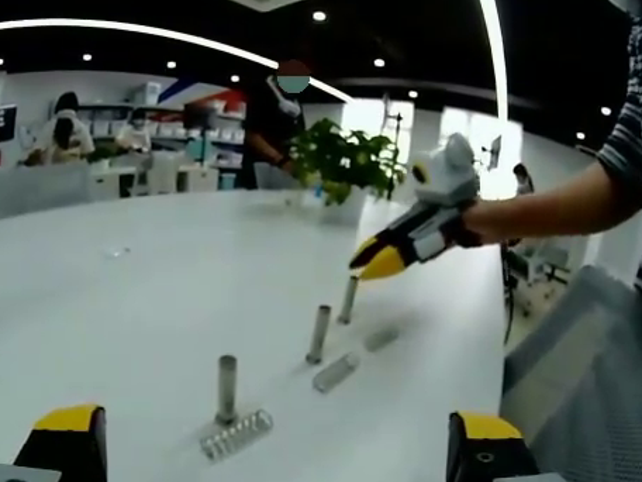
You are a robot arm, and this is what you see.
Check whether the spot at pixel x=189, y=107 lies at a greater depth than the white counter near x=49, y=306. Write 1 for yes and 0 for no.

1

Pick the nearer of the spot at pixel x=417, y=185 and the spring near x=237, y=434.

The spring near x=237, y=434

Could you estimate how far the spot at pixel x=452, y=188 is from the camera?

Approximately 30.1 centimetres

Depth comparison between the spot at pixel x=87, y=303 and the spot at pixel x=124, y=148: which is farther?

The spot at pixel x=124, y=148

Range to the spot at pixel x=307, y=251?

Approximately 60.5 centimetres

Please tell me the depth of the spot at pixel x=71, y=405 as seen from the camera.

Approximately 13.8 centimetres

